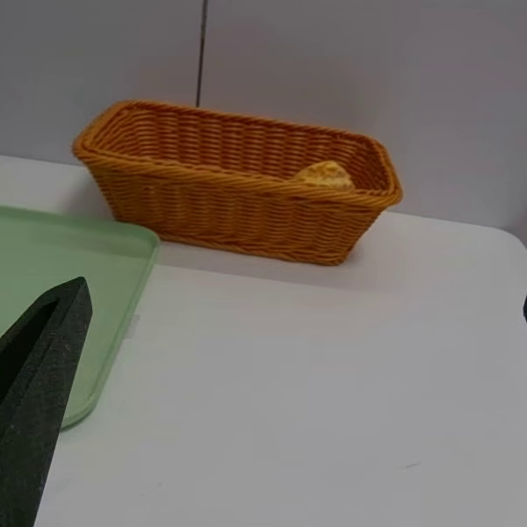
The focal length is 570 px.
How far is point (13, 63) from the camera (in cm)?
61.8
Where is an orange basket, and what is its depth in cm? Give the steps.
Pixel: (176, 190)
Edges: (78, 158), (388, 206)
Size in the image = √((388 − 78)² + (206 − 158)²) = 314 px
Physical size ≈ 26.1 cm
Depth = focal length × physical size / size in the image = 570 × 26.1 / 314 = 47.4 cm
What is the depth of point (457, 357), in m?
0.451
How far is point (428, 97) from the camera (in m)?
0.614
